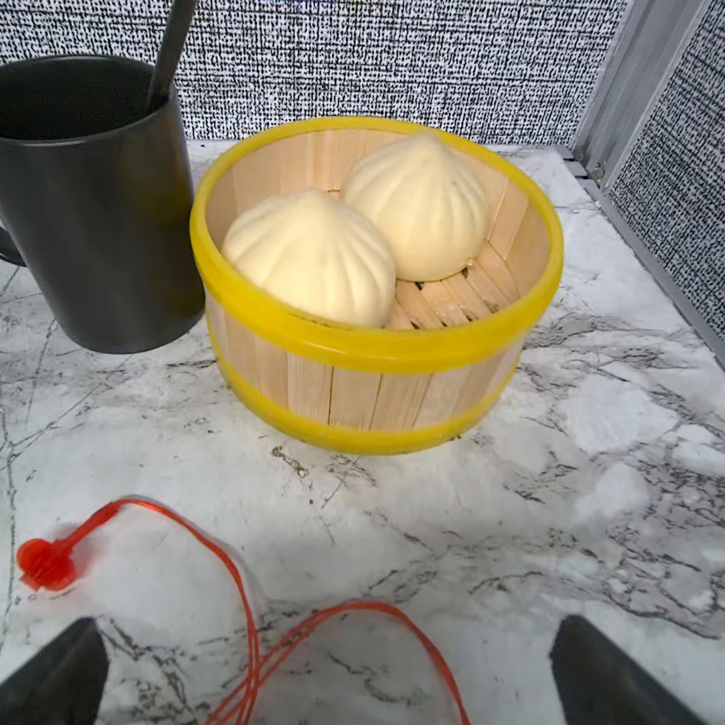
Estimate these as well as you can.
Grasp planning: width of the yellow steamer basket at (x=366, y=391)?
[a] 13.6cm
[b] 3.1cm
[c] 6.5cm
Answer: [a] 13.6cm
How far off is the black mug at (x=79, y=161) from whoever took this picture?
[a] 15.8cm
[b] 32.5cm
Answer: [a] 15.8cm
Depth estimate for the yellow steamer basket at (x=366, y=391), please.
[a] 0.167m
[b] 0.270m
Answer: [a] 0.167m
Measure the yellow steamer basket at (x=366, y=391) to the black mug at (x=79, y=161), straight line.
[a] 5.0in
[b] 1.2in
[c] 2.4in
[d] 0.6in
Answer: [a] 5.0in
